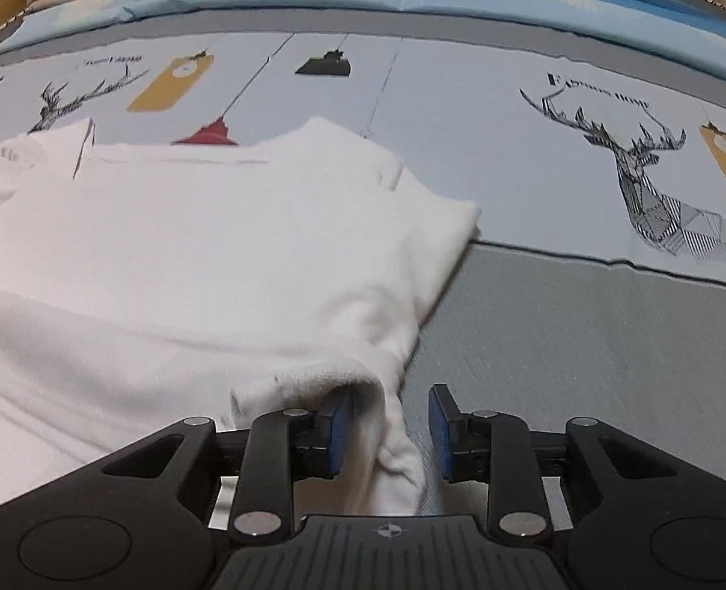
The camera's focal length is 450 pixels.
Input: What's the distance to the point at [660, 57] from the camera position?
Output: 49.2 centimeters
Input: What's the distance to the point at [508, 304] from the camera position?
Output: 25.4 centimeters
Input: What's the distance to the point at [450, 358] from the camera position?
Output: 23.5 centimeters
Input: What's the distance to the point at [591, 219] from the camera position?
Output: 29.3 centimeters
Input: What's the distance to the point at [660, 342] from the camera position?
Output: 23.2 centimeters
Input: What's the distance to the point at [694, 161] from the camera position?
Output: 34.3 centimeters
